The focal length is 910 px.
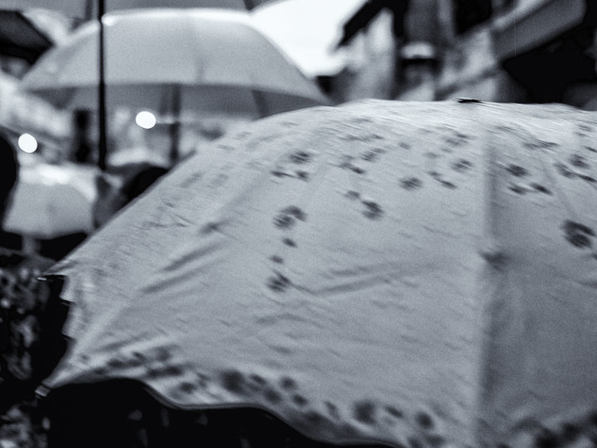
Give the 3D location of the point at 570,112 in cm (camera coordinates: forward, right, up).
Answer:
(260, 76, 31)

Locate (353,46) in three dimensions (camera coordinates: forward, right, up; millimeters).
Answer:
(35900, 2160, 7029)

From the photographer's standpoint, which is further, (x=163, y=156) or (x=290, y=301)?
(x=163, y=156)

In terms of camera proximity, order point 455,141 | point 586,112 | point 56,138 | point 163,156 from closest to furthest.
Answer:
point 455,141 < point 586,112 < point 163,156 < point 56,138

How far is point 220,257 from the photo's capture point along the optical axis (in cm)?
207

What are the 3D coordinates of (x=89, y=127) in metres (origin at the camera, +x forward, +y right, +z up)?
(35.83, -8.42, 3.88)

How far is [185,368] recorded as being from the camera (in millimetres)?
1979

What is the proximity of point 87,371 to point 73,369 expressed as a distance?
0.10 ft

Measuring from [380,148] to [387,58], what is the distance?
1057 inches

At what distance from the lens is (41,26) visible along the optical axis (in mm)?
27360

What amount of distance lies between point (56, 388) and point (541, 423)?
1045 millimetres

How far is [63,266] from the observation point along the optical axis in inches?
86.5

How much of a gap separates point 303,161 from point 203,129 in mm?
23160

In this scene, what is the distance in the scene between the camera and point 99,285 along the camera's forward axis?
2108mm

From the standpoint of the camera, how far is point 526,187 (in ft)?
6.93

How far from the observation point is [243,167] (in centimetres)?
224

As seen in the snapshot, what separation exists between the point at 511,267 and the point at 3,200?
1.44m

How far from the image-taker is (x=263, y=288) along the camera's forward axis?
202 cm

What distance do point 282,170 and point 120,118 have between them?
41.0 meters

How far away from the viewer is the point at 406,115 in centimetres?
235

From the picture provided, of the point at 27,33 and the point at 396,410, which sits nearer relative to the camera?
the point at 396,410

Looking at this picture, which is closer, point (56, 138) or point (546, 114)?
point (546, 114)

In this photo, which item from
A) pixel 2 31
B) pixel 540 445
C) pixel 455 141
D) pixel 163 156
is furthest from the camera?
pixel 2 31
